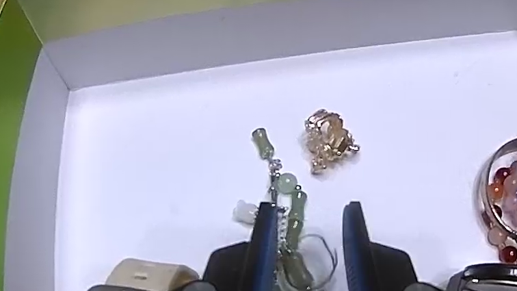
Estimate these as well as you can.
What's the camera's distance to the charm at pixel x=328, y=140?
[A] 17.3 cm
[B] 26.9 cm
[A]
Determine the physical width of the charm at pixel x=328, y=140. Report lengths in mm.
18 mm
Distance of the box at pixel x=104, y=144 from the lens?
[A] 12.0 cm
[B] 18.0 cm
[B]
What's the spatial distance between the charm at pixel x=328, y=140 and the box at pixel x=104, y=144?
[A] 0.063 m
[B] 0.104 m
[B]
